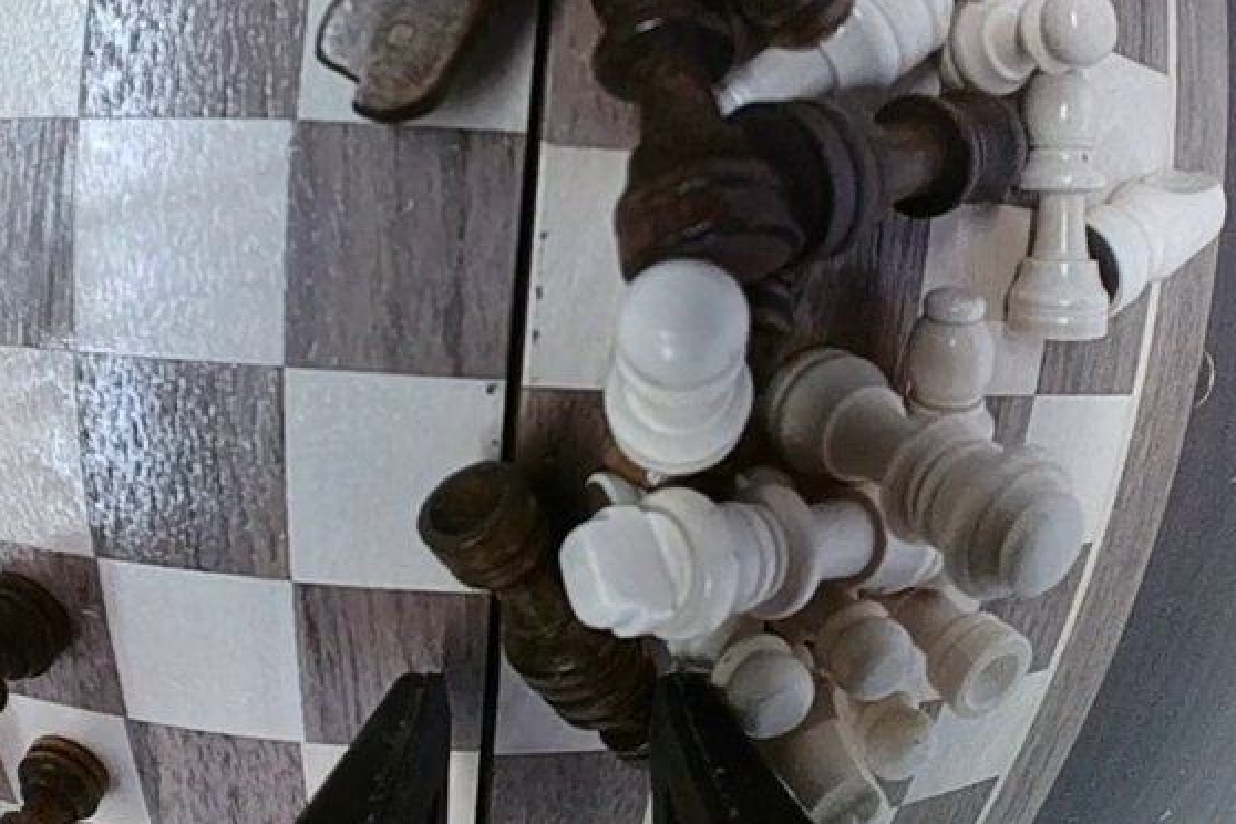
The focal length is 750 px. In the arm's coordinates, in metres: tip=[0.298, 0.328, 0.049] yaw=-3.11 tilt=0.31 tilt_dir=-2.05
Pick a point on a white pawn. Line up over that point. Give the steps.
White pawn: at (676, 384)
Going straight down, the gripper lands at: (550, 713)
Error right in the picture ~ 0.008 m
Error up in the picture ~ 0.052 m
Picture right, in the arm's axes = (cos(yaw), sin(yaw)) = (cos(-3.11), sin(-3.11)) = (-1.000, -0.032)
Picture up, in the arm's axes = (-sin(yaw), cos(yaw)) = (0.032, -1.000)
Move = error right * picture right + error up * picture up = 0.008 * (-1.000, -0.032) + 0.052 * (0.032, -1.000) = (-0.006, -0.052) m
Goal = tip + move = (0.298, 0.328) + (-0.006, -0.052) = (0.292, 0.276) m
Distance to move = sqrt((-0.006)**2 + (-0.052)**2) = 0.052 m
Lined up already (within 0.02 m)? 0.052 >= 0.02, so no
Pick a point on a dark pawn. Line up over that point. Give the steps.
Dark pawn: at (486, 526)
Going straight down, the gripper lands at: (550, 713)
Error right in the picture ~ -0.008 m
Error up in the picture ~ 0.032 m
Picture right, in the arm's axes = (cos(yaw), sin(yaw)) = (cos(-3.11), sin(-3.11)) = (-1.000, -0.032)
Picture up, in the arm's axes = (-sin(yaw), cos(yaw)) = (0.032, -1.000)
Move = error right * picture right + error up * picture up = -0.008 * (-1.000, -0.032) + 0.032 * (0.032, -1.000) = (0.009, -0.032) m
Goal = tip + move = (0.298, 0.328) + (0.009, -0.032) = (0.307, 0.296) m
Distance to move = sqrt(0.009**2 + (-0.032)**2) = 0.033 m
Lined up already (within 0.02 m)? 0.033 >= 0.02, so no
